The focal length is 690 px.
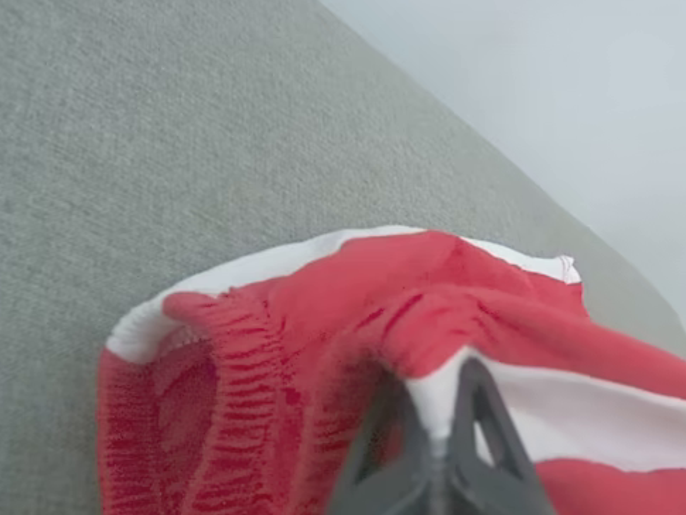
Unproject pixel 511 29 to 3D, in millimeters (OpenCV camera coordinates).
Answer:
(147, -198, 616)

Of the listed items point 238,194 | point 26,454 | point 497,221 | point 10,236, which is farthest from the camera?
point 497,221

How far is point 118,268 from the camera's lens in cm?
18.6

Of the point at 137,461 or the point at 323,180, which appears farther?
the point at 323,180

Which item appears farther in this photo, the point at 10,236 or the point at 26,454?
the point at 10,236

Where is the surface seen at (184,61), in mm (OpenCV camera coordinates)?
(-54, -67, 255)

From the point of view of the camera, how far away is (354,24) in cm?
59.9

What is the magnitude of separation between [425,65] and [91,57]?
0.46m

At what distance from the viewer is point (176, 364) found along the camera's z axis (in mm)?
167

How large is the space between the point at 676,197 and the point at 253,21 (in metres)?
0.65

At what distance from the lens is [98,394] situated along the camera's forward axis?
0.546 feet

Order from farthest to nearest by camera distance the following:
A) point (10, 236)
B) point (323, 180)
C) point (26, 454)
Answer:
point (323, 180), point (10, 236), point (26, 454)

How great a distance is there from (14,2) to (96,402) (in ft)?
0.39

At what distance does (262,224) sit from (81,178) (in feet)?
0.21

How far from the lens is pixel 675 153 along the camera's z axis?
0.74 metres

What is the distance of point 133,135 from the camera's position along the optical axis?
21.6 cm

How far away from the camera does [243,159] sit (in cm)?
25.2

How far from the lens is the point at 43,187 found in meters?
0.18

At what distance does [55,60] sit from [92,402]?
0.10m

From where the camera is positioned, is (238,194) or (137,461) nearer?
(137,461)

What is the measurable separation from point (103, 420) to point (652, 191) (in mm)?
756

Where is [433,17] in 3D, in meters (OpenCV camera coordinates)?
(0.077, -0.200, 0.601)

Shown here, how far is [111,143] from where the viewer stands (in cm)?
20.7
